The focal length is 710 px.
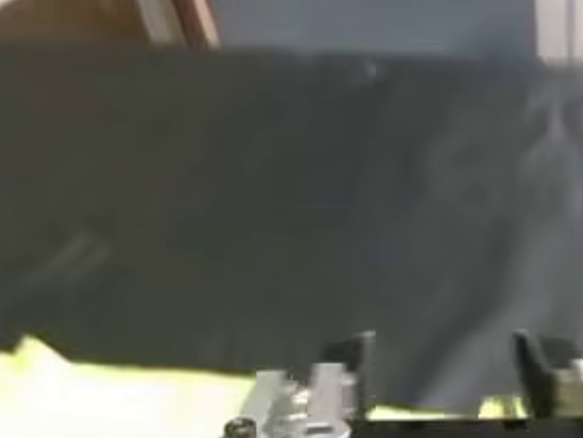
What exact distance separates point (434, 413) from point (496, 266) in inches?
4.21

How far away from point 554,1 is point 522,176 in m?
0.69

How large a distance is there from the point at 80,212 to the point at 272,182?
0.13m

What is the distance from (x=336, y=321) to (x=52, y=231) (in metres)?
0.21

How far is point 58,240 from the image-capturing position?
1.536 feet

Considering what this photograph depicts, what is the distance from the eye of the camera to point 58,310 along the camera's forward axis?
40.7cm

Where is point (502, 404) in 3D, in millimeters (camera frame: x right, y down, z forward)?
(90, 79, 294)

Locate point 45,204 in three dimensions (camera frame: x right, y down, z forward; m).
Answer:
(-0.163, -0.011, 0.513)

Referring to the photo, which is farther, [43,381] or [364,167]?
[364,167]

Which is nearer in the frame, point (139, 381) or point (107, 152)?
point (139, 381)

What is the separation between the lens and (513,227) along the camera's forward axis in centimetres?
39.9

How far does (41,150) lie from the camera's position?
586mm

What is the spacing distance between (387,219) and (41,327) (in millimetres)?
198

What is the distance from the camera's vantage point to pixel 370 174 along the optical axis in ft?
1.57

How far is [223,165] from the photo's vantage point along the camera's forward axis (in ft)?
1.71

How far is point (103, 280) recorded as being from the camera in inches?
16.67

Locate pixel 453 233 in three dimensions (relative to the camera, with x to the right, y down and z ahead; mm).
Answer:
(95, 9, 405)

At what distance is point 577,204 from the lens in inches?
16.10

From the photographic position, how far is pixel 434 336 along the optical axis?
1.109 feet

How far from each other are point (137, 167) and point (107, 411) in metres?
0.24
